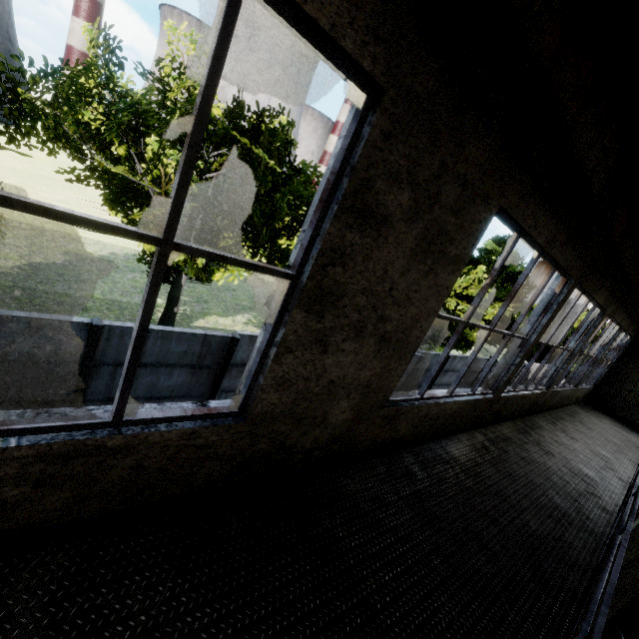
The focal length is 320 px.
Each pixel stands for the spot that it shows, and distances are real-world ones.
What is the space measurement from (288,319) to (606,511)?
25.0ft

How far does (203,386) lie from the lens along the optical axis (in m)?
8.20

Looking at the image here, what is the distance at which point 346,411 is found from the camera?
11.8 feet

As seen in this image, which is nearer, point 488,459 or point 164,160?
point 488,459

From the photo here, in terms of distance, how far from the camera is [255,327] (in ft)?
60.8

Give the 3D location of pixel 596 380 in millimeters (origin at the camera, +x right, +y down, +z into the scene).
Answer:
(12723, 2820, 14672)

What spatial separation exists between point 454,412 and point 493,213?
12.0ft

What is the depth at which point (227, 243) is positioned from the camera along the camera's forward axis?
12086 millimetres

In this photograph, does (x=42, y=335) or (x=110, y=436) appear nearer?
(x=110, y=436)

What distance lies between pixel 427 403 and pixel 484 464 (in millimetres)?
2134

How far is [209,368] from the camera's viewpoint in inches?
315

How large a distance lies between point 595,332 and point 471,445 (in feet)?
21.8

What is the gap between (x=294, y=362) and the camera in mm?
2721

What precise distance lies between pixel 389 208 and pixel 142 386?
7022 millimetres

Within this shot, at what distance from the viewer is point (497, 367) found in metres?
6.56

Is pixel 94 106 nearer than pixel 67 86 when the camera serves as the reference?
No

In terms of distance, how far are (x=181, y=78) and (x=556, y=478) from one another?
564 inches

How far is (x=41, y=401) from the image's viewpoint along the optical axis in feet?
20.4

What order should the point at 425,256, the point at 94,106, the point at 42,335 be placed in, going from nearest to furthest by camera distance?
the point at 425,256
the point at 42,335
the point at 94,106

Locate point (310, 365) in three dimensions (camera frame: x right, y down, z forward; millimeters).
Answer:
(-85, 415, 2855)

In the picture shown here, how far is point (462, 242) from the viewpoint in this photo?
10.6 ft

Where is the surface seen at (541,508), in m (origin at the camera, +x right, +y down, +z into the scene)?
(3.61, 3.08, 5.20)

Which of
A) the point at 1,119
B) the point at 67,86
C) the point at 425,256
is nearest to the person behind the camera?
the point at 425,256
